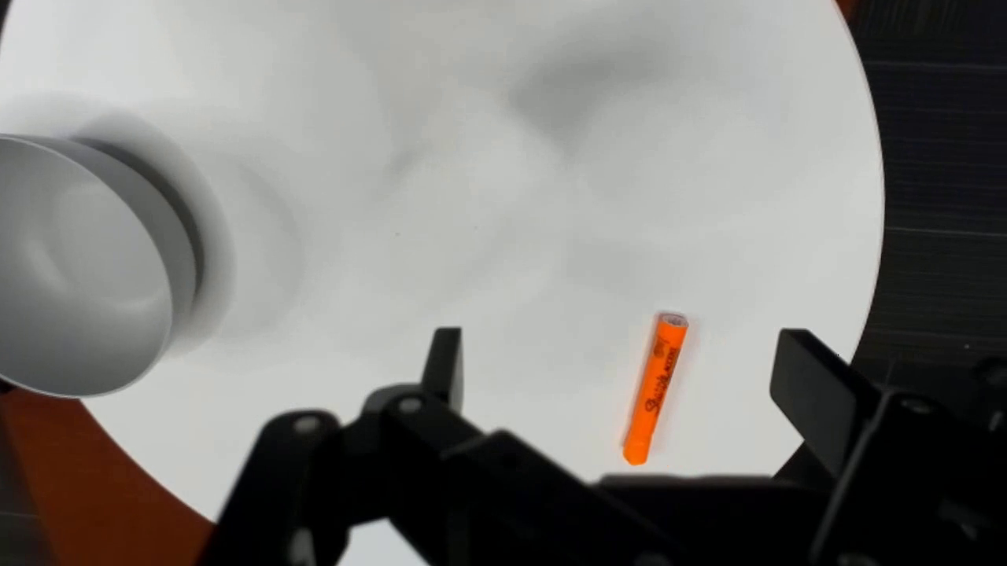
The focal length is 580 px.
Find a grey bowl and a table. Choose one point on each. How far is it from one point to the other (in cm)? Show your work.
Grey bowl: pixel (86, 271), depth ≈ 41.4 cm
Table: pixel (487, 266), depth ≈ 38.8 cm
Offset across the image ≈ 28.8 cm
Depth offset = 41.4 − 38.8 = 2.6 cm
Distance = √(offset across the image² + depth offset²) = √(28.8² + 2.6²) = 28.9 cm
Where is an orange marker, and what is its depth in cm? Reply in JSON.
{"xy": [654, 388], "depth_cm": 39.4}
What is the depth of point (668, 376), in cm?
39.1
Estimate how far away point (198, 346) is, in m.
0.436
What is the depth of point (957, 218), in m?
1.050
